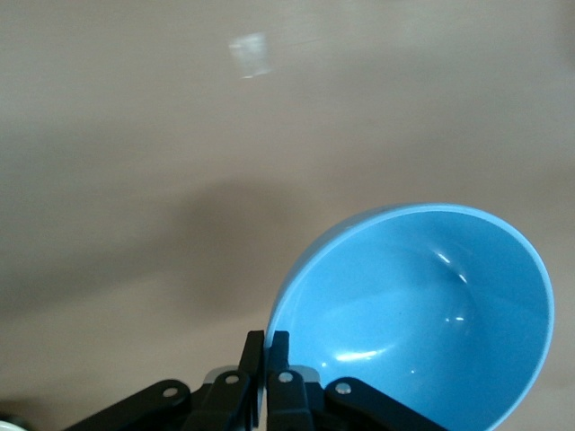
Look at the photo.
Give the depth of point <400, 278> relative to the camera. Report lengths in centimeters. 18.2
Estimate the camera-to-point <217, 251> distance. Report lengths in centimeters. 32.2
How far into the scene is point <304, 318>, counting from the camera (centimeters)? 18.0
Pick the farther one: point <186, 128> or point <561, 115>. point <561, 115>
